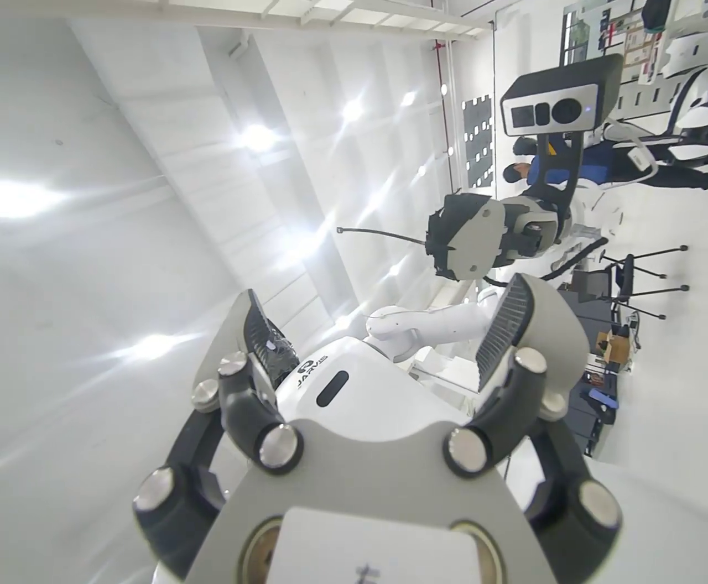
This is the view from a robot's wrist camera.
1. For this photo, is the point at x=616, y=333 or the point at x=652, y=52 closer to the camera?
point at x=652, y=52
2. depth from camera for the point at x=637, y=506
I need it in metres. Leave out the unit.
0.25
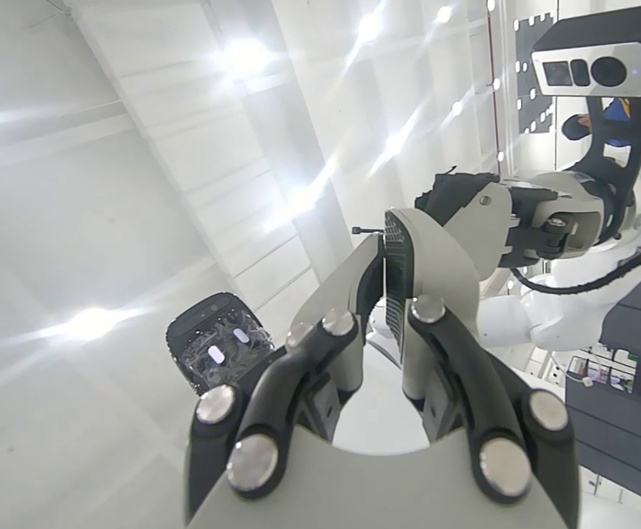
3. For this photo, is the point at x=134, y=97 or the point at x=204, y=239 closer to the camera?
point at x=134, y=97
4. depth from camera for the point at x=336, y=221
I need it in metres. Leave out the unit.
4.80
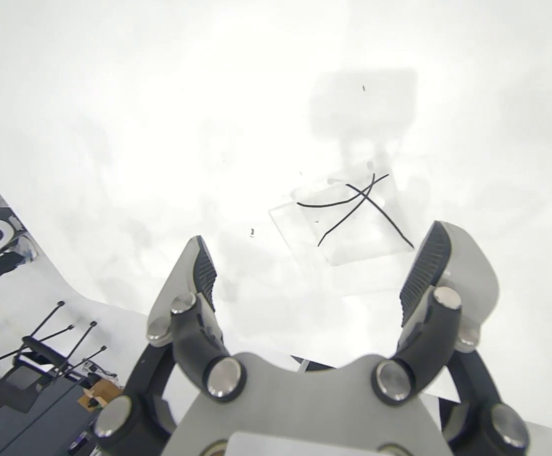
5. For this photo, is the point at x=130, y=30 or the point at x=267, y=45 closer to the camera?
point at x=267, y=45
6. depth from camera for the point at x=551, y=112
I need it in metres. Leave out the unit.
0.10
